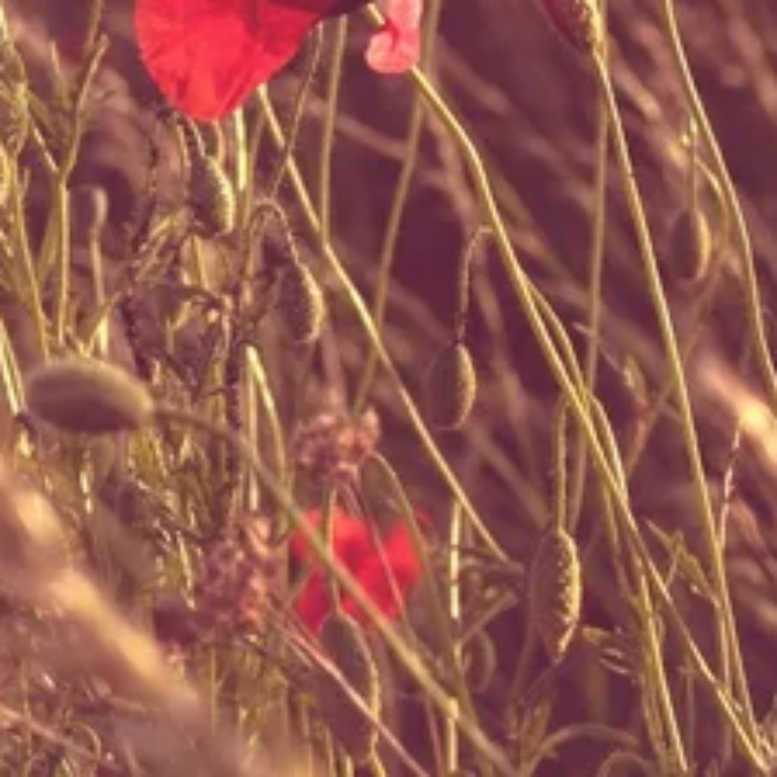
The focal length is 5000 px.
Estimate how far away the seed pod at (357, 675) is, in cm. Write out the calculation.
Endpoints: (349, 616), (349, 756)
Real size ≈ 2.4 cm
Size in the image = 756 - 616 = 140 px
Distance = focal length × real size / size in the image = 5000 × 2.4 / 140 = 85.7 cm
